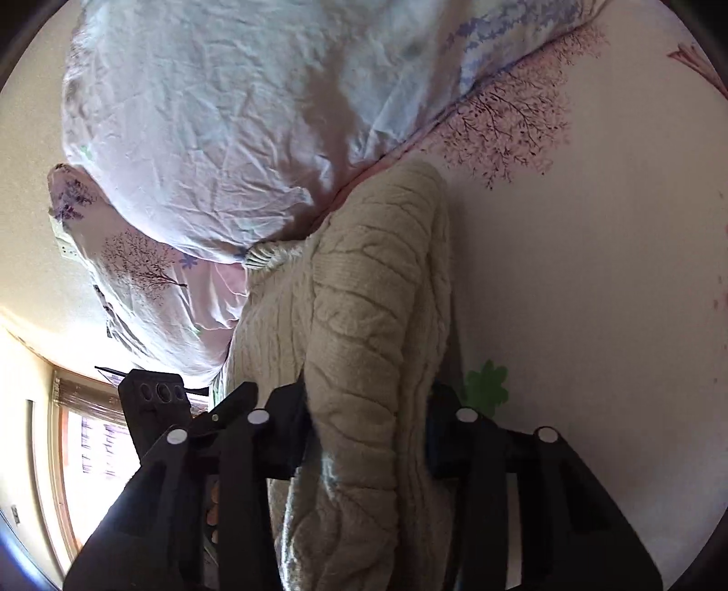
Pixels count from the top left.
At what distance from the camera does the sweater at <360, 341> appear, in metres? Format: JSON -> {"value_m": 0.088}
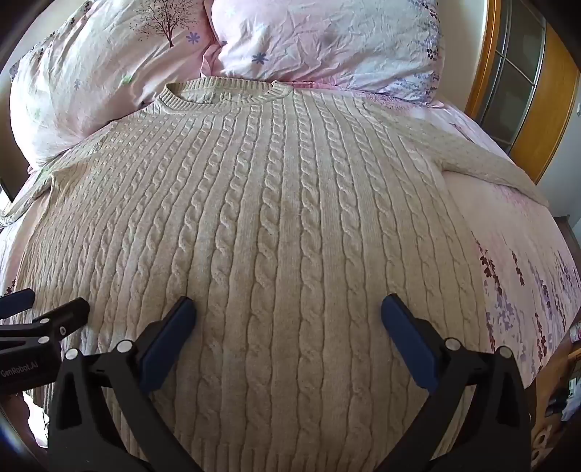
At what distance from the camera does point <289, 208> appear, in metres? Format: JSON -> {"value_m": 0.147}
